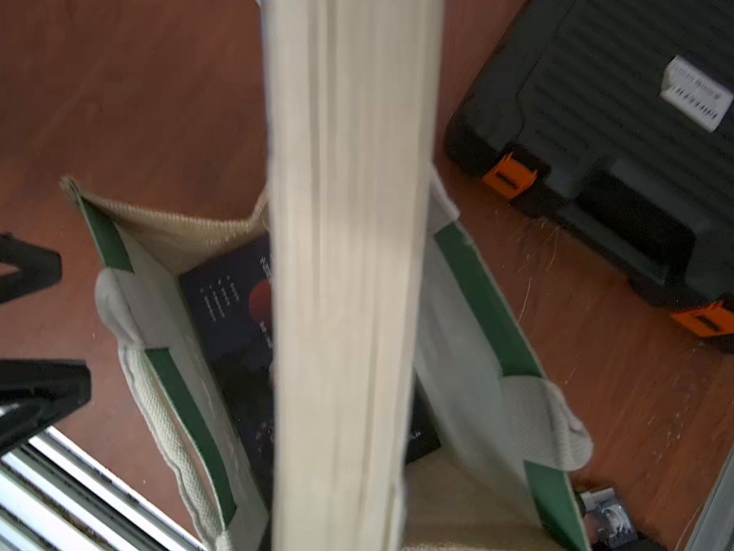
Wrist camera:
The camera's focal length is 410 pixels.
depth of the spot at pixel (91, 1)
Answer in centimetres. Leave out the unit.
42.0

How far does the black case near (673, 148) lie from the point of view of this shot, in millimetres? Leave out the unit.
409

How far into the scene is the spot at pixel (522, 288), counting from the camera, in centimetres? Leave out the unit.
44.7

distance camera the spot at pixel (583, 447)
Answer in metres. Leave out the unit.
0.189

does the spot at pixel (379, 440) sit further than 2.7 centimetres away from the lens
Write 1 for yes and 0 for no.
1

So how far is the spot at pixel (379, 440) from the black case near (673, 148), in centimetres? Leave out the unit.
46.6

